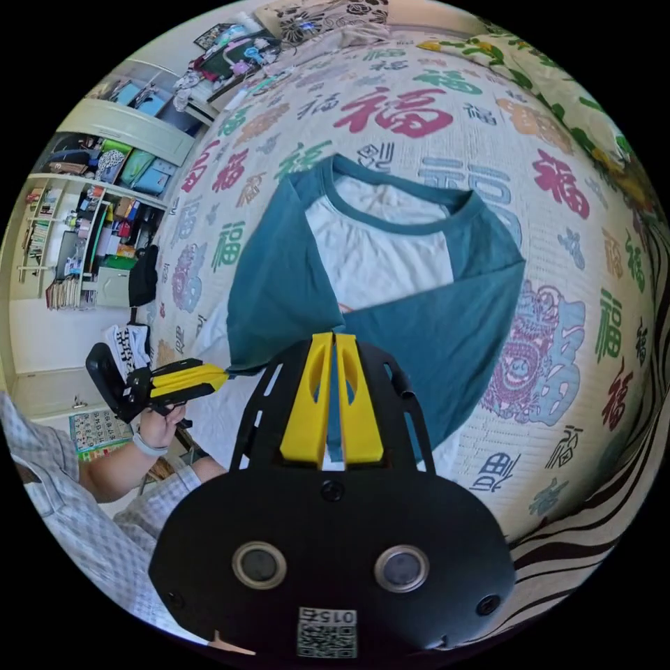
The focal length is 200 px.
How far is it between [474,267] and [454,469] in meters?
0.240

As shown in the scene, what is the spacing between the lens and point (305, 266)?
244 millimetres

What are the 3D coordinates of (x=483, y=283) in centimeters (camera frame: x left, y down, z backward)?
(-15.4, -6.0, -16.8)

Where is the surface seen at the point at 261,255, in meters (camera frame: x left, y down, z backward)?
(0.115, -0.130, -0.270)

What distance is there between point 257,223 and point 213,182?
0.978 ft

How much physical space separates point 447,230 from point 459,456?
26.4cm

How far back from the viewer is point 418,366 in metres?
0.203

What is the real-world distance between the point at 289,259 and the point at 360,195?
127mm

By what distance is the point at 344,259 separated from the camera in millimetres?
225

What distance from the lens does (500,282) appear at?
161 millimetres

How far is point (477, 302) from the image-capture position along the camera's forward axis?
17.3cm

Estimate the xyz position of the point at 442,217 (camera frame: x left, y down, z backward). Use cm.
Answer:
(-12.1, -14.0, -17.9)

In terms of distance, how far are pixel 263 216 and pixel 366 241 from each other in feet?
0.576

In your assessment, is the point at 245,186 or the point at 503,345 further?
the point at 245,186

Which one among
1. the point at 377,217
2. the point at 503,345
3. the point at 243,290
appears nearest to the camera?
the point at 503,345

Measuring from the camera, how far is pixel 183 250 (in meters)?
0.398

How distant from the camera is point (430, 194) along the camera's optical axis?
0.180 metres

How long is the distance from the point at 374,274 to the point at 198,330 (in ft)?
1.242

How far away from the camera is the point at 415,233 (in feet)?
0.630

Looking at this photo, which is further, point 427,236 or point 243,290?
point 243,290

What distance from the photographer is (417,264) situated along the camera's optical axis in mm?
195

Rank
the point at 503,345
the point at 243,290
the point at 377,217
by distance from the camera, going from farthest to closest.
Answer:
the point at 243,290 → the point at 377,217 → the point at 503,345

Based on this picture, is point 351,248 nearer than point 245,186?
Yes
